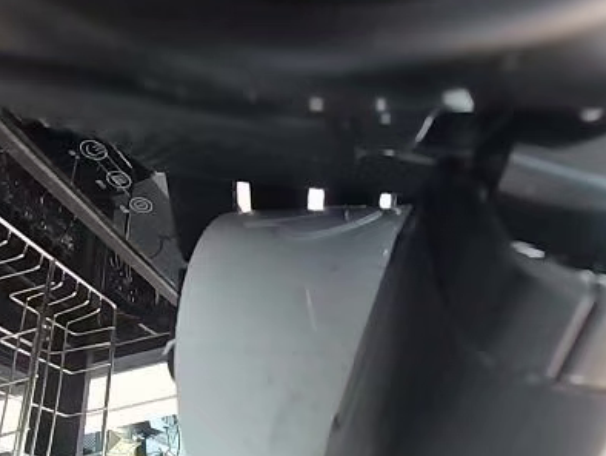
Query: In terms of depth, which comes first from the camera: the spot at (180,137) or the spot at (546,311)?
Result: The spot at (546,311)
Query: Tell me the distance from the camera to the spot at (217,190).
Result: About 109 mm
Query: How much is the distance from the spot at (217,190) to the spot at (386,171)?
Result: About 50 mm
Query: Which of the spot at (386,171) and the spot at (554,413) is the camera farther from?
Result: The spot at (386,171)
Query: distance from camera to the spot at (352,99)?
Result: About 57 mm
